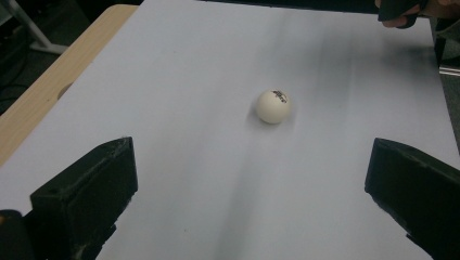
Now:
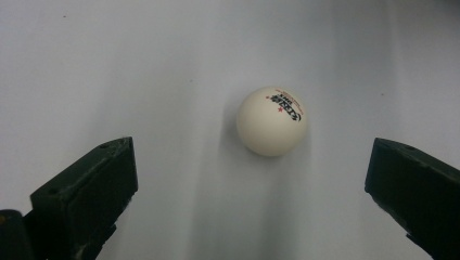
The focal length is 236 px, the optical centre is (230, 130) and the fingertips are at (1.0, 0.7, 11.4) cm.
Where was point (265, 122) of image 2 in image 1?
[269, 103]
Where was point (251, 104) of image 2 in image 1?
[263, 94]
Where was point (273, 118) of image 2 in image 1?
[273, 100]
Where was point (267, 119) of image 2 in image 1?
[270, 100]
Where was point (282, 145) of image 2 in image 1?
[276, 114]
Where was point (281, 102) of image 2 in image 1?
[277, 93]
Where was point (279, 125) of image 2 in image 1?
[276, 104]
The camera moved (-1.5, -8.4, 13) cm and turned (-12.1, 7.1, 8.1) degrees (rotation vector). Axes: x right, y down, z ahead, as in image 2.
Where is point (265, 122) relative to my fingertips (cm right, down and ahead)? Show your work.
Same point in image 1: (269, 103)
Lens distortion: small
Corrected for the turn = (269, 103) rotated by (12.1, -7.1, -8.1) degrees = (233, 48)
Disparity in y = 48 - 122 = -74 px
Pixels from centre = 48 - 130 = -82 px
Depth = (focal length · move down - pixels from centre · move ahead) / disparity = (236 · (-8.4) - (-82) · 13) / (-74) = (-1982.4 - (-1066)) / (-74) = -916.4 / (-74) = 12.4 cm
Right of the camera = (x - centre x) · depth / focal length = (265 - 230) · 12.4 / 236 = 1.8 cm
Down from the camera = (y - centre y) · depth / focal length = (122 - 130) · 12.4 / 236 = -0.4 cm
From the fingertips = (right, down, depth) - fingertips = (1.8, -0.4, 12.4) - (1.0, 0.7, 11.4) = (0.8, -1.1, 1.0) cm
Between the fingers? maybe
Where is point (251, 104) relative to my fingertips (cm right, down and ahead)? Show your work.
Same point in image 1: (263, 94)
Lens distortion: small
Corrected for the turn = (263, 94) rotated by (12.1, -7.1, -8.1) degrees = (225, 39)
Disparity in y = 39 - 104 = -65 px
Pixels from centre = 39 - 130 = -91 px
Depth = (focal length · move down - pixels from centre · move ahead) / disparity = (236 · (-8.4) - (-91) · 13) / (-65) = (-1982.4 - (-1183)) / (-65) = -799.4 / (-65) = 12.3 cm
Right of the camera = (x - centre x) · depth / focal length = (251 - 230) · 12.3 / 236 = 1.1 cm
Down from the camera = (y - centre y) · depth / focal length = (104 - 130) · 12.3 / 236 = -1.4 cm
From the fingertips = (right, down, depth) - fingertips = (1.1, -1.4, 12.3) - (1.0, 0.7, 11.4) = (0.1, -2.1, 0.9) cm
Between the fingers? no
